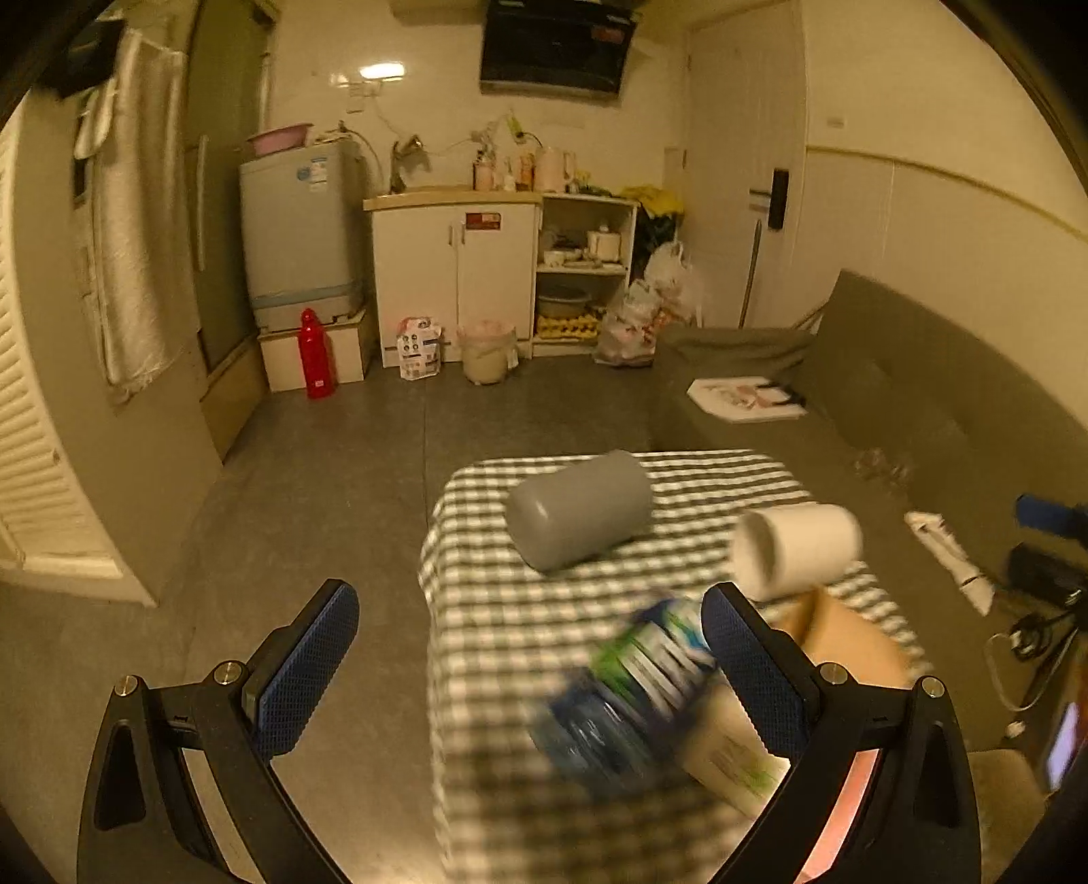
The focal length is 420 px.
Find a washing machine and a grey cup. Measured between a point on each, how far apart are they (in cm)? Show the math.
Washing machine: pixel (300, 225), depth ≈ 127.1 cm
Grey cup: pixel (579, 511), depth ≈ 29.1 cm
Offset in the image plane ≈ 134.9 cm
Depth offset = 127.1 − 29.1 = 98.0 cm
Straight-line distance = √(offset in the image plane² + depth offset²) = √(134.9² + 98.0²) = 166.7 cm
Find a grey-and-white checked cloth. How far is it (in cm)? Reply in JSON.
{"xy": [490, 613], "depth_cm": 28.0}
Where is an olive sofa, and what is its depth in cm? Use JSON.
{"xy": [885, 409], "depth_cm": 78.5}
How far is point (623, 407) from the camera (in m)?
1.63
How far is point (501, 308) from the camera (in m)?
1.79
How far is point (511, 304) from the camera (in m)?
1.78
